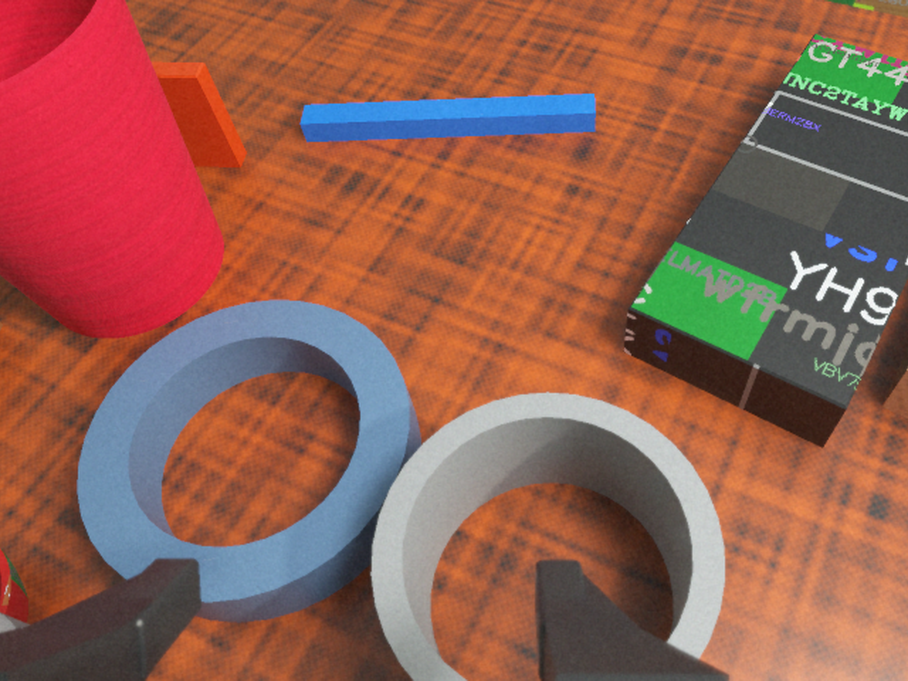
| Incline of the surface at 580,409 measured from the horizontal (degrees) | 0 |
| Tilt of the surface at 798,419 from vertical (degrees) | 0 |
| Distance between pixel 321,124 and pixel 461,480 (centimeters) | 20 |
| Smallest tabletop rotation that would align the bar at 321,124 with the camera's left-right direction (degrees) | 4 |
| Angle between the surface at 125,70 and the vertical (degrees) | 5 |
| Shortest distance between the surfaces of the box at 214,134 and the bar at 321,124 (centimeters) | 3 |
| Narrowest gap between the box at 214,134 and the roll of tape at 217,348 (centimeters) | 10 |
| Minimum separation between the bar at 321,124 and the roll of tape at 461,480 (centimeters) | 16 |
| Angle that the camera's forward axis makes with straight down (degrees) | 34 |
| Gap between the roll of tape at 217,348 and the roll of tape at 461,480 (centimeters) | 1 |
